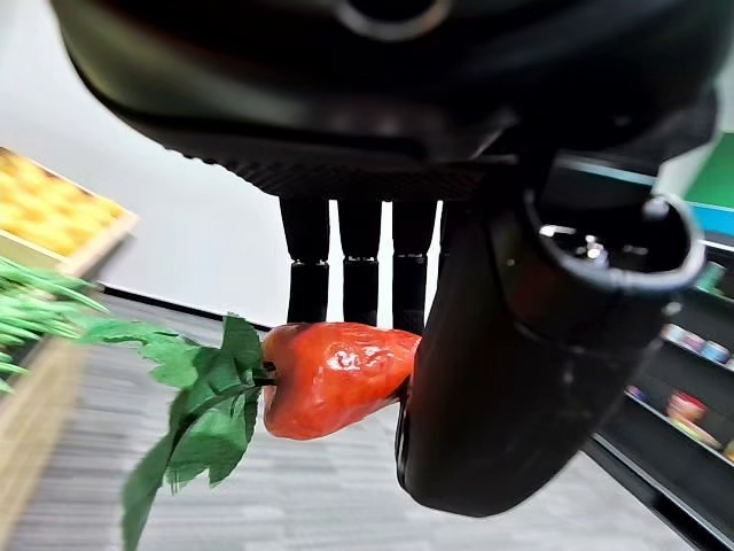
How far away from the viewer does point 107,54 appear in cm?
4.3

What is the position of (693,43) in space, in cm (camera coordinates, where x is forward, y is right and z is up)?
(4.0, 3.6, 2.9)

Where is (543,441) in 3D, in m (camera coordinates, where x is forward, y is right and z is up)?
(0.064, 0.029, -0.028)

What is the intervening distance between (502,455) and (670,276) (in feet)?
0.138

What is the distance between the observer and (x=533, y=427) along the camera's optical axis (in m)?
0.062

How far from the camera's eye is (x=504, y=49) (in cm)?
4.2

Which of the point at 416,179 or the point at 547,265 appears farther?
the point at 416,179

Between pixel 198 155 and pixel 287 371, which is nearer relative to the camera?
pixel 198 155

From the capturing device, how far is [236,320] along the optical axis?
0.113m

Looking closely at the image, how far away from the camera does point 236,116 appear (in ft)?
0.164

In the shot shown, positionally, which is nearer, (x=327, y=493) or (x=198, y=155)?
(x=198, y=155)

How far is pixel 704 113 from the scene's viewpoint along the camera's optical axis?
0.047 metres

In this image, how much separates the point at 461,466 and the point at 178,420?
8.1cm

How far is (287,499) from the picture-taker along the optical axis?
104.2 centimetres

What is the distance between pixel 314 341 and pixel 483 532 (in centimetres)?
150.7

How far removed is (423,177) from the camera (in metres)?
0.069

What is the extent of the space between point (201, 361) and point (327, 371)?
3.9cm
